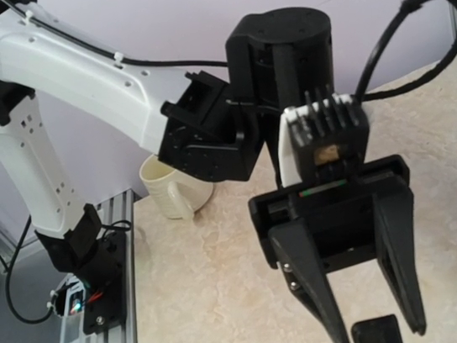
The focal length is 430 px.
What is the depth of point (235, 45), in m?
0.276
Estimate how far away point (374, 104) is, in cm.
73.9
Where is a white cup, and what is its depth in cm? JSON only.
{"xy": [178, 193], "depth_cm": 64.8}
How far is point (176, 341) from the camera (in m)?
0.519
